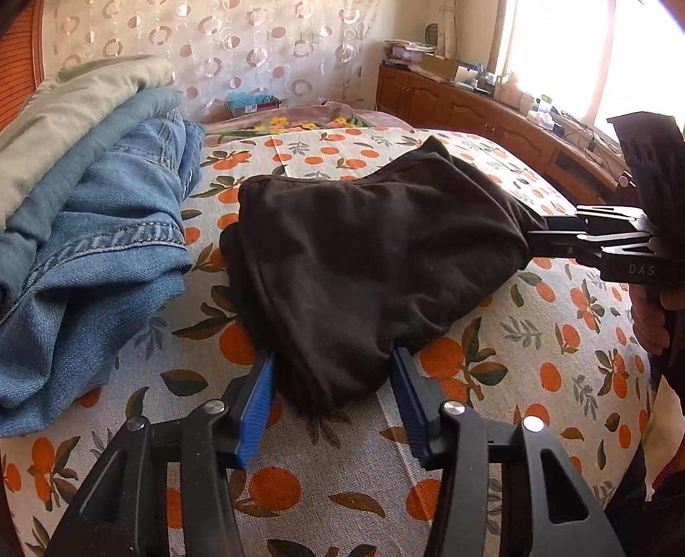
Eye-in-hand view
Give a pixel on any black pants, and its distance along the optical axis in inches.
=> (363, 254), 5.5 in
